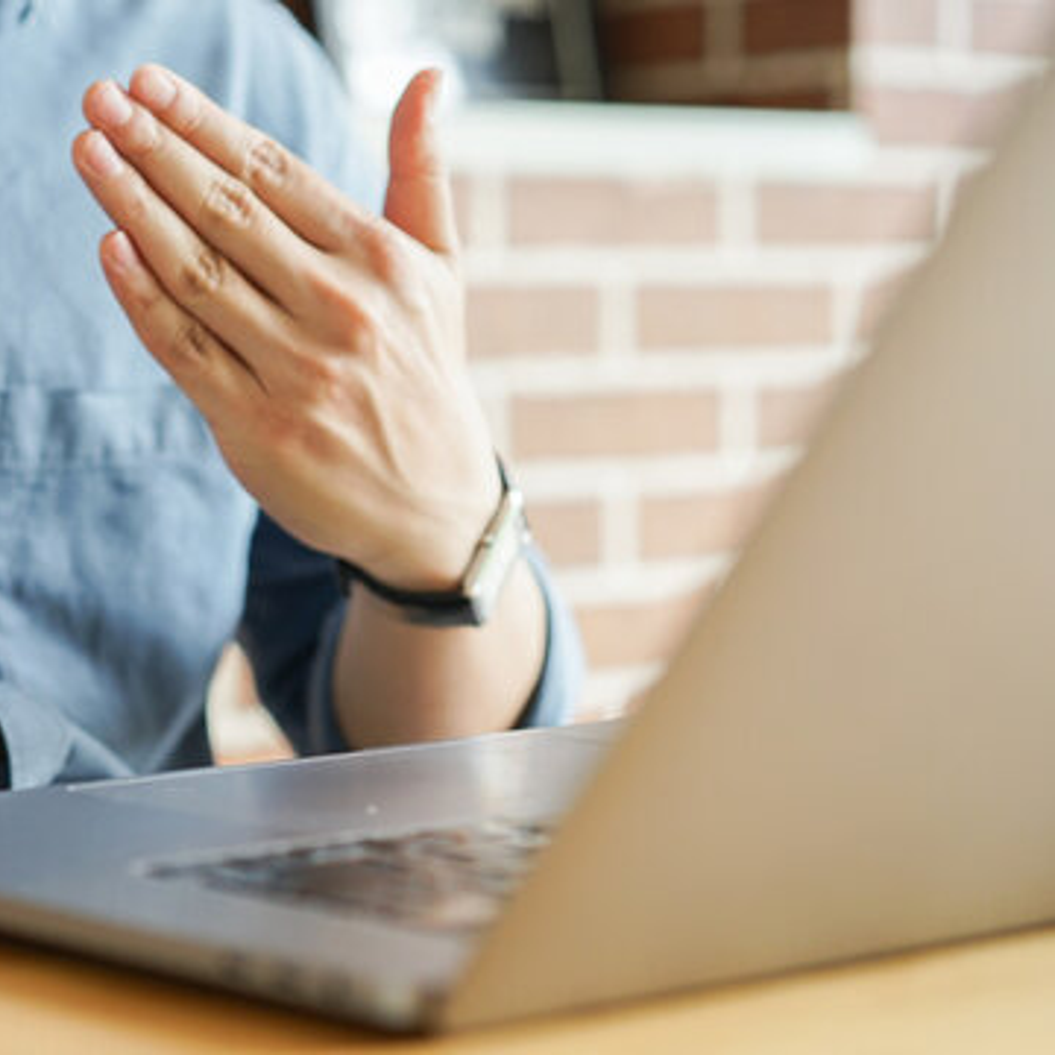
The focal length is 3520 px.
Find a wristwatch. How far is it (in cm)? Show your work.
Pixel: (476, 572)
Edges: (394, 611), (528, 531)
Apparent size = √((528 − 394)² + (611 − 531)²) = 156 px
Real size ≈ 5.0 cm
Distance = focal length × real size ÷ apparent size = 3520 × 5.0 ÷ 156 = 112.8 cm
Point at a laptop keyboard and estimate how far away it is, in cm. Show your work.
Pixel: (385, 874)
Edges: (147, 874), (531, 863)
Apparent size = √((531 − 147)² + (874 − 863)²) = 384 px
Real size ≈ 8.2 cm
Distance = focal length × real size ÷ apparent size = 3520 × 8.2 ÷ 384 = 75.2 cm
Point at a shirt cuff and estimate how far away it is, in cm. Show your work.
Pixel: (531, 716)
Edges: (309, 696), (581, 652)
Apparent size = √((581 − 309)² + (696 − 652)²) = 276 px
Real size ≈ 9.4 cm
Distance = focal length × real size ÷ apparent size = 3520 × 9.4 ÷ 276 = 119.9 cm
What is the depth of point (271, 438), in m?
1.07
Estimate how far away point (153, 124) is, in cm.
106.8
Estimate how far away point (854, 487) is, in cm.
66.1
